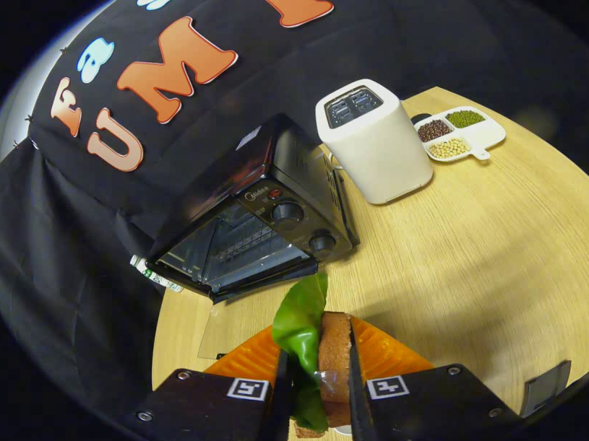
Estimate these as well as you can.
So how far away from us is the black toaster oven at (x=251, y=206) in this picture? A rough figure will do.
Estimated at 26 centimeters.
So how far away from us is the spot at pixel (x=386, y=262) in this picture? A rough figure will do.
Estimated at 30 centimeters.
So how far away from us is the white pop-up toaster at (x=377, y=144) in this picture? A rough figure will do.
Estimated at 26 centimeters.
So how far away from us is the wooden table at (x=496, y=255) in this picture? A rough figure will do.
Estimated at 20 centimeters.
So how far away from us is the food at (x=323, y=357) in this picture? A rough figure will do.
Estimated at 9 centimeters.
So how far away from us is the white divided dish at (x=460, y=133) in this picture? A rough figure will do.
Estimated at 30 centimeters.
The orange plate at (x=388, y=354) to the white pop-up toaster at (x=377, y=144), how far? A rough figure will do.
Around 26 centimeters, point to point.
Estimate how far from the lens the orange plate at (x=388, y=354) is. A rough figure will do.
I'd say 9 centimeters.
